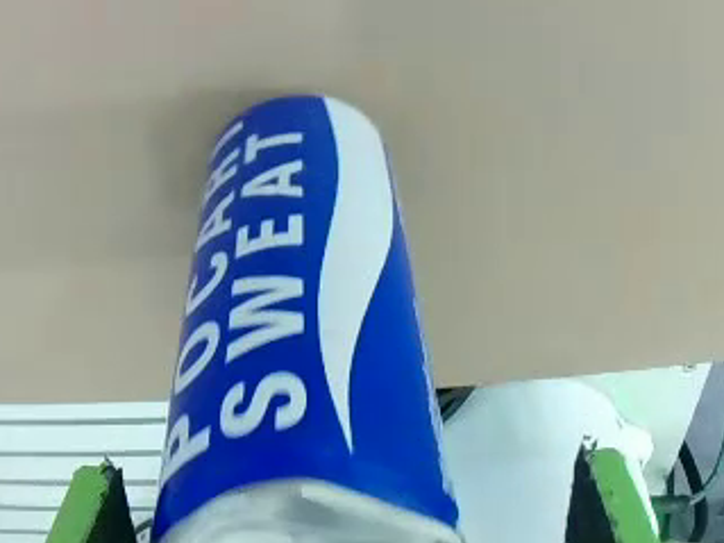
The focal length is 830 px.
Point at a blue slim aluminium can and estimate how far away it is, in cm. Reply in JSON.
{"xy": [307, 507], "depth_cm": 11.2}
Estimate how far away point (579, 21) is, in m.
0.203
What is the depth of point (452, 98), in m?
0.214
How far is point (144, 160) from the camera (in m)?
0.219
